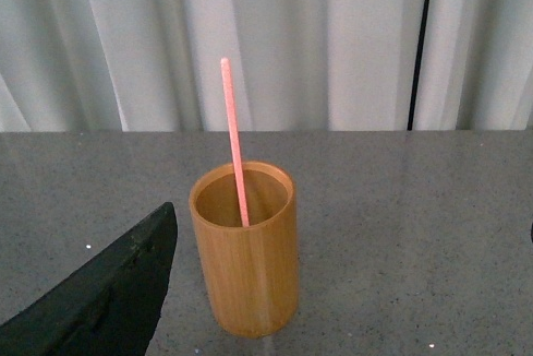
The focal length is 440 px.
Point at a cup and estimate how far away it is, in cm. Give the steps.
Position in the image: (250, 262)
Edges: (199, 252), (296, 246)
Apparent span = √((296 − 199)² + (252 − 246)²) = 97 px
Real span ≈ 7.4 cm
Distance from the camera = focal length × real span ÷ apparent span = 440 × 7.4 ÷ 97 = 33.6 cm
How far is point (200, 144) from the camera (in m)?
0.62
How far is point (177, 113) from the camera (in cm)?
66.6
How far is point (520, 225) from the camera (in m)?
0.48
